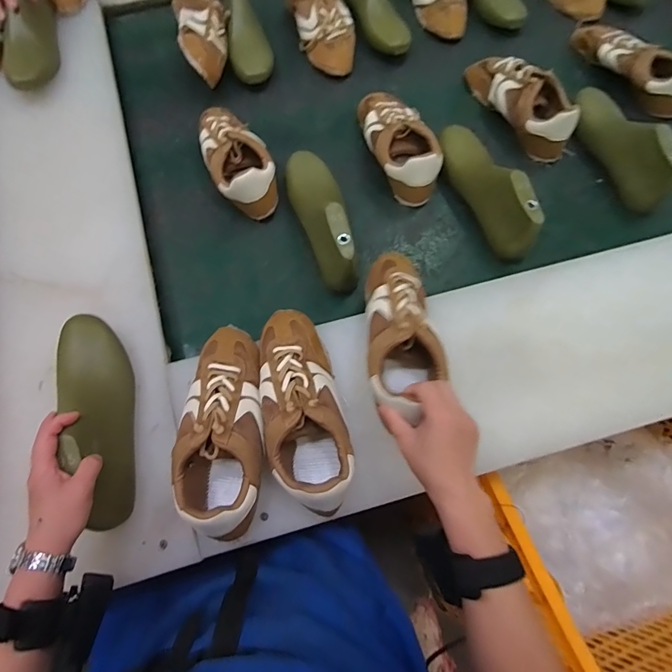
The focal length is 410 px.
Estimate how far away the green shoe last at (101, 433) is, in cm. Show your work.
Opposite edges: (96, 316), (94, 531)
True size across the view: about 25.4 cm
Size in the image = sqrt((96 - 94)^2 + (531 - 316)^2) = 215 px
Distance = focal length * true size / size in the image = 410 * 25.4 / 215 = 48.4 cm
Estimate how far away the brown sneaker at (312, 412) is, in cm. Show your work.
Opposite edges: (274, 312), (328, 515)
True size across the view: about 24.8 cm
Size in the image = sqrt((328 - 274)^2 + (515 - 312)^2) = 210 px
Distance = focal length * true size / size in the image = 410 * 24.8 / 210 = 48.4 cm
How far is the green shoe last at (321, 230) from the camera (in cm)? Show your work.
Opposite edges: (296, 151), (354, 289)
True size across the view: about 23.3 cm
Size in the image = sqrt((354 - 296)^2 + (289 - 151)^2) = 150 px
Distance = focal length * true size / size in the image = 410 * 23.3 / 150 = 63.7 cm
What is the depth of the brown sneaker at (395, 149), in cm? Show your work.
Opposite edges: (371, 93), (428, 200)
True size across the view: about 21.0 cm
Size in the image = sqrt((428 - 371)^2 + (200 - 93)^2) = 121 px
Distance = focal length * true size / size in the image = 410 * 21.0 / 121 = 71.2 cm
